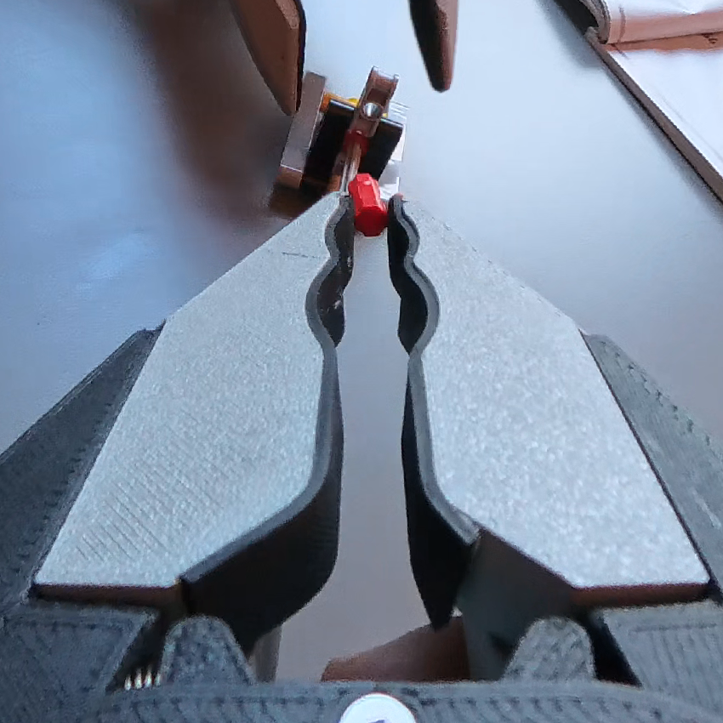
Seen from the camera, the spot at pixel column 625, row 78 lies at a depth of 11.5 inches.
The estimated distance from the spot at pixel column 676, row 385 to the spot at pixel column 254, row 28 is 6.7 inches.
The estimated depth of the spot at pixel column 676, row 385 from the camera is 8.7 inches.
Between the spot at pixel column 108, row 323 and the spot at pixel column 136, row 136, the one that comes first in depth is the spot at pixel column 108, row 323.
